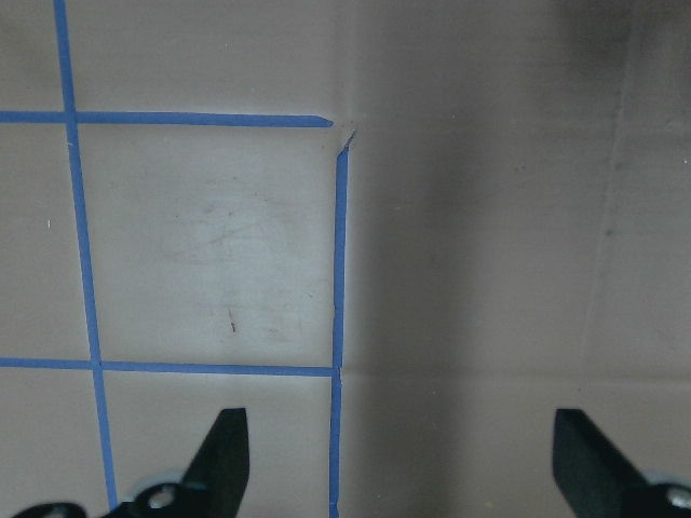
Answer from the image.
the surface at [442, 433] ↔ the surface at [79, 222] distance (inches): 15.8
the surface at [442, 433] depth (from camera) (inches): 20.1
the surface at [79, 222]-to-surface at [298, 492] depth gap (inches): 2.9
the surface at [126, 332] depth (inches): 19.1
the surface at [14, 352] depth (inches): 19.3
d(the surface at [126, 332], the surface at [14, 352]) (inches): 4.5
